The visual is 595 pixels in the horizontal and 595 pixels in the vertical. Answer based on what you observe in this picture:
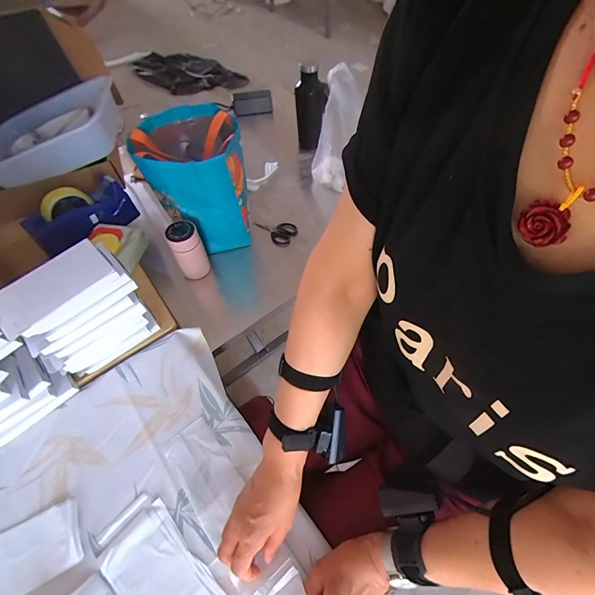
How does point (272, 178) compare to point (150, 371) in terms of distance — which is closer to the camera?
point (150, 371)

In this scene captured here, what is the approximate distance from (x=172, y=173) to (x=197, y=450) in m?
0.487

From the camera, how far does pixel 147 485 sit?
0.496 m

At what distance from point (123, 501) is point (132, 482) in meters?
0.025

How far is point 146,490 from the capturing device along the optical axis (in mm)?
492

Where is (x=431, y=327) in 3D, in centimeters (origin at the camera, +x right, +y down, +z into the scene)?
(10.8, 2.4, 26.8)

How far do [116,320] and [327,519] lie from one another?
438mm

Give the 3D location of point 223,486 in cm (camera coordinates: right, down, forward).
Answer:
(-10.8, 27.6, 48.5)

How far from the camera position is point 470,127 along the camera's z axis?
0.644ft

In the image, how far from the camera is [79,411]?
56.2cm

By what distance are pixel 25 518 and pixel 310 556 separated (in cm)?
41.5

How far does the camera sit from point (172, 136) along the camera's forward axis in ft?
2.433

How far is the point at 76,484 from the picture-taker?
1.654ft

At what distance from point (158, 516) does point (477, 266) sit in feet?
1.710

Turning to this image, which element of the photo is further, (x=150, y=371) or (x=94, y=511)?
(x=150, y=371)

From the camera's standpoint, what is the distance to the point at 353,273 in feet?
1.136

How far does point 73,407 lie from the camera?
0.563m

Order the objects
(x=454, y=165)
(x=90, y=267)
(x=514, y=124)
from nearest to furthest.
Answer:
(x=514, y=124)
(x=454, y=165)
(x=90, y=267)

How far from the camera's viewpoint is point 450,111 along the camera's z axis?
20.5 centimetres

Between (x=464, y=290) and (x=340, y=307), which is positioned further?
(x=340, y=307)

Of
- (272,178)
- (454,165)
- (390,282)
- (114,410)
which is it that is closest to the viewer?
(454,165)

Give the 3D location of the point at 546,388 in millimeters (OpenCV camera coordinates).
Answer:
(146, 54, 195)

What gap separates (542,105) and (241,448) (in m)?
0.523
